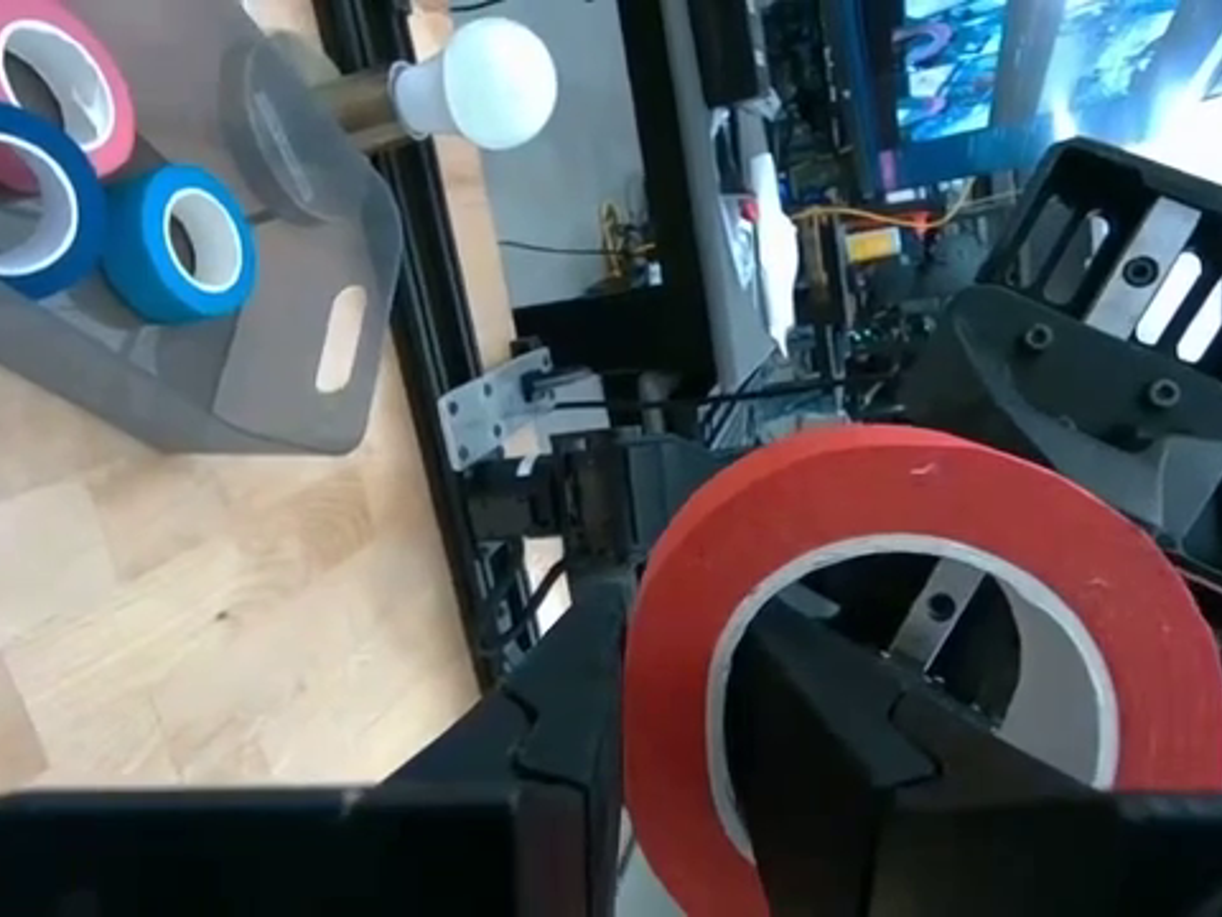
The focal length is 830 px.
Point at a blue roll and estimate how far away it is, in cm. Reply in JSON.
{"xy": [174, 294], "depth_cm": 32.5}
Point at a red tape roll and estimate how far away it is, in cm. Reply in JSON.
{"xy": [849, 482], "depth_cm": 8.6}
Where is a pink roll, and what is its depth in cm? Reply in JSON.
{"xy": [90, 92], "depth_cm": 29.8}
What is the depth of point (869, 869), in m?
0.061
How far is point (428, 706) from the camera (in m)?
0.516
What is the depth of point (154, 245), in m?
0.317
